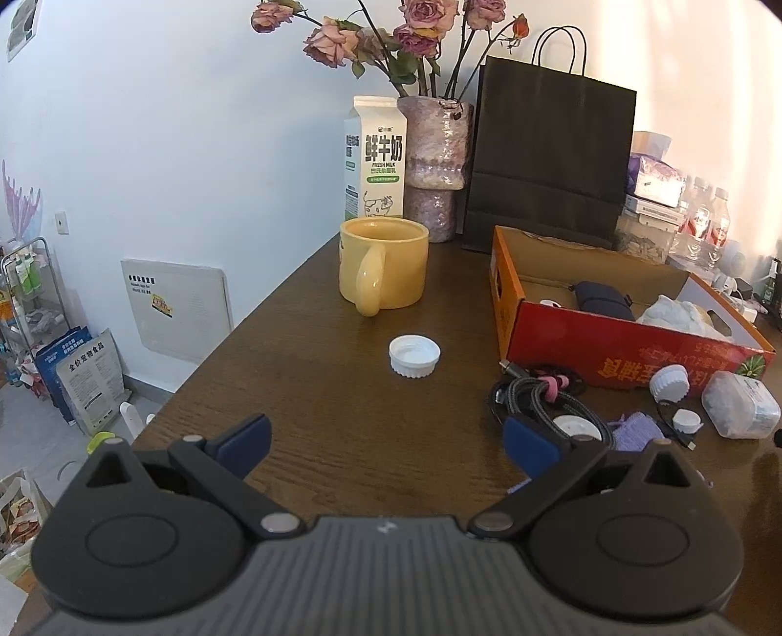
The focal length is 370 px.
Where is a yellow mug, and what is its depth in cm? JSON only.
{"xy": [384, 252], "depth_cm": 34.4}
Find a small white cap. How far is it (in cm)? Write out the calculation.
Location: (414, 356)
Edges: (389, 356), (439, 356)
Span in pixels = 439 - 389 = 50 px
Actual span: about 4.1 cm
Distance = focal length * actual span / span in pixels = 370 * 4.1 / 50 = 30.3 cm
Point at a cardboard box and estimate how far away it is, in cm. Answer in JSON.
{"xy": [615, 354], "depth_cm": 26.6}
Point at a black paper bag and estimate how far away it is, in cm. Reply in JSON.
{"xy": [552, 133], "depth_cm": 47.0}
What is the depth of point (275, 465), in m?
0.209
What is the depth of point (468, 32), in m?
0.507
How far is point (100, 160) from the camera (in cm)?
75.7
